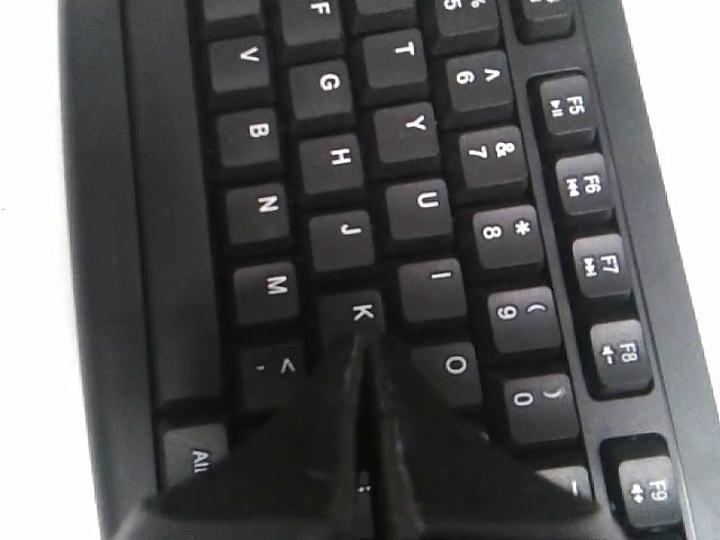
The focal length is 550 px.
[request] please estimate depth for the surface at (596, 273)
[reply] 12.7 centimetres
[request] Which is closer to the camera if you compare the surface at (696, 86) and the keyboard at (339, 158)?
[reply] the keyboard at (339, 158)
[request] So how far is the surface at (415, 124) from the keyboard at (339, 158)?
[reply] 2.0 centimetres
